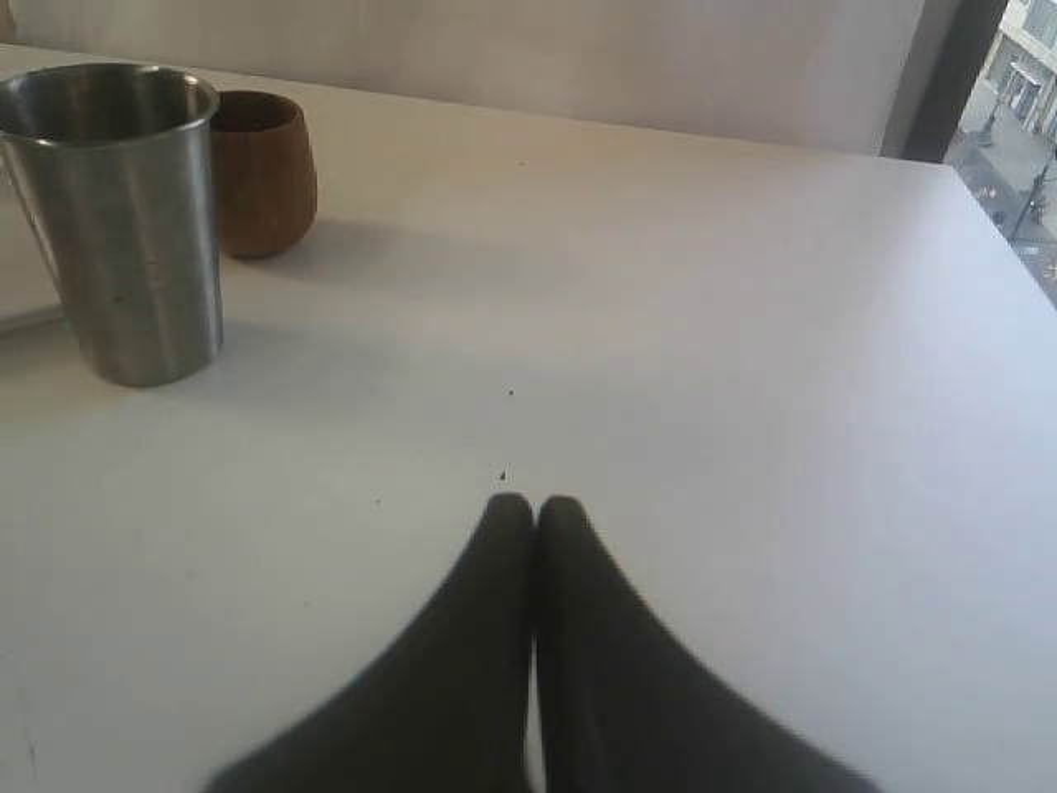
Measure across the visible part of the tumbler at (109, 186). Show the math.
Actual size ≈ 13.5 cm
Opposite edges: (107, 63), (114, 381)
Apparent size = √((114 − 107)² + (381 − 63)²) = 318 px
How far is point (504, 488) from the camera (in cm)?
33.1
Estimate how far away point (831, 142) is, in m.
0.685
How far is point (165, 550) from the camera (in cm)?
29.1
